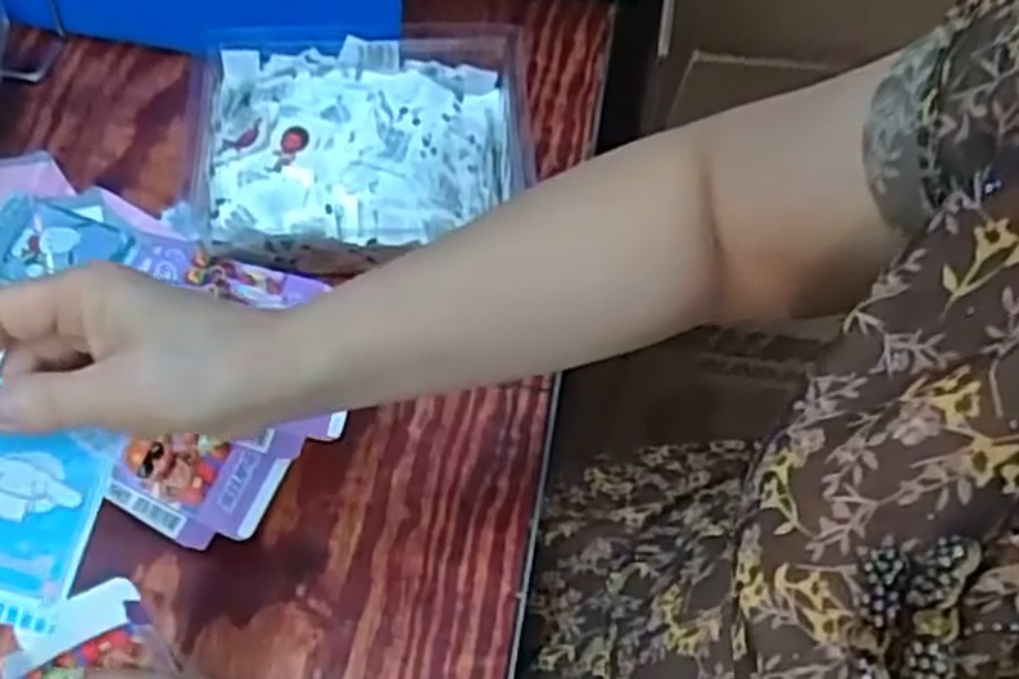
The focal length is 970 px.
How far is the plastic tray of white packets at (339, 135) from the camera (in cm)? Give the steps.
Edges: (193, 151), (531, 151)
Real size ≈ 21.3 cm
Size in pixels = 531 − 193 = 338 px
Depth = focal length × real size / size in pixels = 970 × 21.3 / 338 = 61.1 cm
